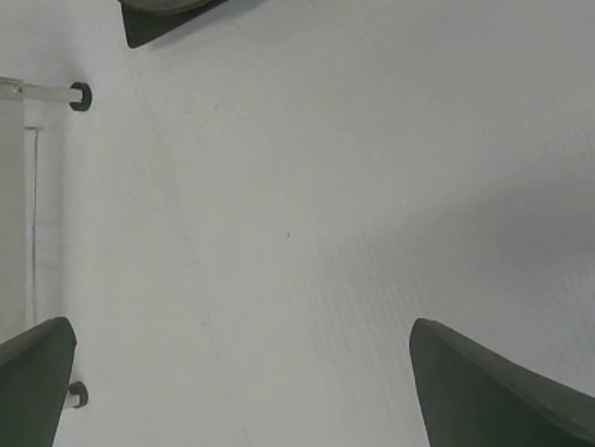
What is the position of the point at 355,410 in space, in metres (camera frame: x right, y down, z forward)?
(0.034, 0.110, 0.342)

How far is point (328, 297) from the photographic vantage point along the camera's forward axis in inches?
13.69

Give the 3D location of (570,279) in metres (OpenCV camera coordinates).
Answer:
(0.123, 0.026, 0.275)

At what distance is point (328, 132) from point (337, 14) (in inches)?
2.53

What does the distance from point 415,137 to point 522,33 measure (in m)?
0.066

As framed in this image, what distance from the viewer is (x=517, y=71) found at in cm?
28.3

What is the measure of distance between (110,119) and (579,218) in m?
0.335

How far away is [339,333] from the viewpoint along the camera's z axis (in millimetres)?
345

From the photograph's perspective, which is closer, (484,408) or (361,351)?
(484,408)

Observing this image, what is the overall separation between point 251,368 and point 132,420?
5.71 inches

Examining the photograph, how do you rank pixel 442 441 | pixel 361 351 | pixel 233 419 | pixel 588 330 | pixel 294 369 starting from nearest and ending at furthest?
pixel 442 441, pixel 588 330, pixel 361 351, pixel 294 369, pixel 233 419

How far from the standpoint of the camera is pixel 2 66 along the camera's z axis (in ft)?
1.754

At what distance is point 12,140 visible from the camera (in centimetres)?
42.8

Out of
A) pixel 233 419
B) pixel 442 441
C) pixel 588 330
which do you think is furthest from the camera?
pixel 233 419

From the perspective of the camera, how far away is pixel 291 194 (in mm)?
358

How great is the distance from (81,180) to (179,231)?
0.400 ft

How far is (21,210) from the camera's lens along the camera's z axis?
0.440 metres

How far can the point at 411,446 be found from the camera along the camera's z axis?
0.324m

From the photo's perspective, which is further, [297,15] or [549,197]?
[297,15]

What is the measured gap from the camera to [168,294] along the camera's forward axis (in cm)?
42.6

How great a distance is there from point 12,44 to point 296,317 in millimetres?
379

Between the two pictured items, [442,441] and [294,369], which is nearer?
[442,441]

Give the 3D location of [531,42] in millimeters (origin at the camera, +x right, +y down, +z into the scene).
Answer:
(105, -81, 280)
